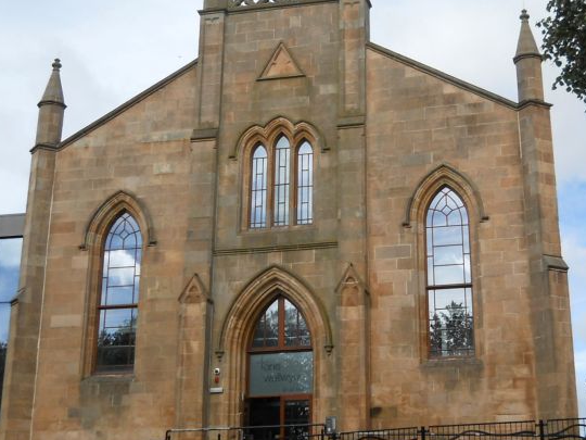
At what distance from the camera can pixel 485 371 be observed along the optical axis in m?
21.5

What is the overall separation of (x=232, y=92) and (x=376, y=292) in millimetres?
7302

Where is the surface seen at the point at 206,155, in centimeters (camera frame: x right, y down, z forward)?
(-242, -180, 2482)

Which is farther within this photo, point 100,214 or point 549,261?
point 100,214

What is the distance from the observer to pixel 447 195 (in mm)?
23341

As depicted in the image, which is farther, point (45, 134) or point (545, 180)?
point (45, 134)

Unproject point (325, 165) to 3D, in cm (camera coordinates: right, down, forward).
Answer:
(87, -148, 2408)

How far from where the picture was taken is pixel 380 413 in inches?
863

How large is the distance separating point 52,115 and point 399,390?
12.9 meters

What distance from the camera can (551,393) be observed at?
20.4 m

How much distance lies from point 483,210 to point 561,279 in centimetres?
265

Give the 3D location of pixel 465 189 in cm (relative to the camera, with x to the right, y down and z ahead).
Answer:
(447, -79, 2292)

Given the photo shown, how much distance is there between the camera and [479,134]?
23200 millimetres

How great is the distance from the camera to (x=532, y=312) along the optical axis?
2143 centimetres

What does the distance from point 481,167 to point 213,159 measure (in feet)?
24.2

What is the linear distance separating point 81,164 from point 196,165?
3672 millimetres

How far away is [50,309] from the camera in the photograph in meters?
24.9

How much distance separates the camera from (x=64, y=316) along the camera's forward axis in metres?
24.7

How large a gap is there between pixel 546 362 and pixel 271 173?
887cm

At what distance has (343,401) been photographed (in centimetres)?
2167

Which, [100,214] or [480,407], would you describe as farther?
[100,214]
